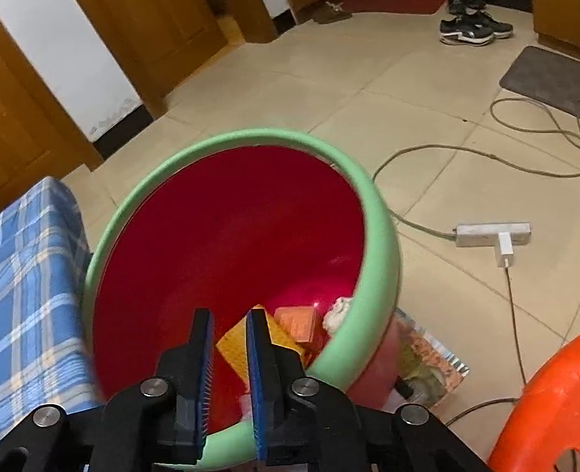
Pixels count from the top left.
- What depth would a depth sensor at the camera report for the spot at pixel (47, 154)? [meters] Leave out the unit.
= 1.63
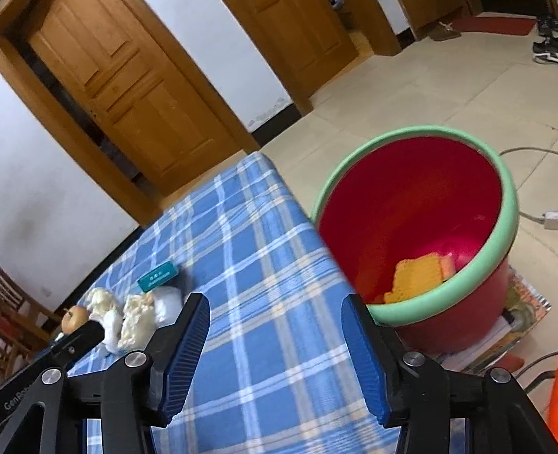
- What depth would a depth sensor at the camera report for the spot at pixel (86, 191)? [meters] Leave out the unit.
= 1.72
